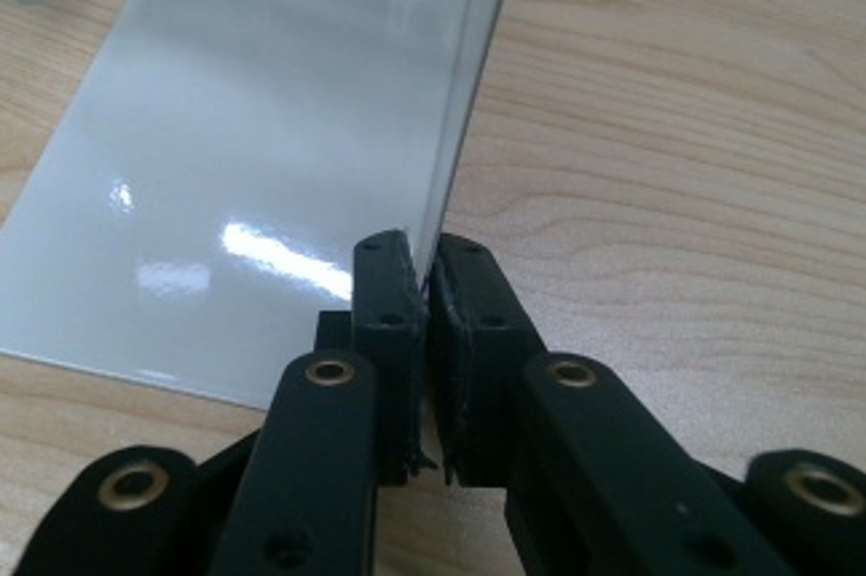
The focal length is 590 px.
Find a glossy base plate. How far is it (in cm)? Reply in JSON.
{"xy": [253, 146], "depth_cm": 13.3}
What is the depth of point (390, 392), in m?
0.076
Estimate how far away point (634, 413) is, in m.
0.063
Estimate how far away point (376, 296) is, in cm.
8.3
